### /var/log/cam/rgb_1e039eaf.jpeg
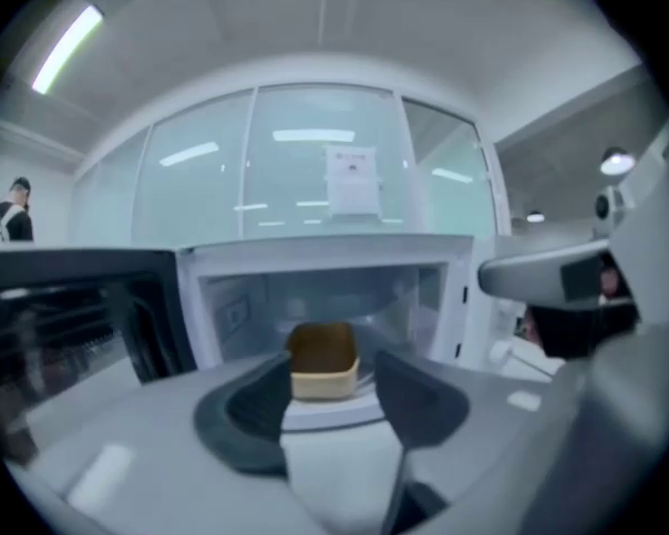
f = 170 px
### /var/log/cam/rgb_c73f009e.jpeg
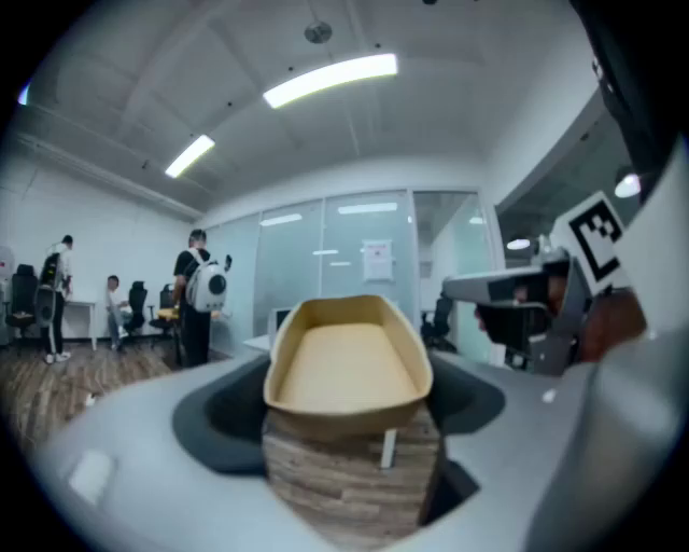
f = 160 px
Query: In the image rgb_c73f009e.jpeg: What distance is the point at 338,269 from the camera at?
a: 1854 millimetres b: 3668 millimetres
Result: a
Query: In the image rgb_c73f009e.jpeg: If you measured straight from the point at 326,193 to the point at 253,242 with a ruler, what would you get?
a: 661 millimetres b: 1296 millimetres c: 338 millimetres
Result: b
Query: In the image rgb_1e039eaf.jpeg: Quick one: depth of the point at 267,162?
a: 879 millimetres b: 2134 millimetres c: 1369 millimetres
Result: a
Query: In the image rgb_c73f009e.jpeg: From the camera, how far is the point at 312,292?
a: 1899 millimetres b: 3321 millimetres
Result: a
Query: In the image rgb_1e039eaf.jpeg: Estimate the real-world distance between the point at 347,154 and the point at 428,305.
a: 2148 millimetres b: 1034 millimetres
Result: b
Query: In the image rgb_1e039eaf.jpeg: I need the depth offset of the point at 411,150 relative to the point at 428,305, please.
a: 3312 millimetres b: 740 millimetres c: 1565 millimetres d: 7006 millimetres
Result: b
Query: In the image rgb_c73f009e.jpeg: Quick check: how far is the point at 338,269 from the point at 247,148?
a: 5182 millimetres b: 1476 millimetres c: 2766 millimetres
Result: c
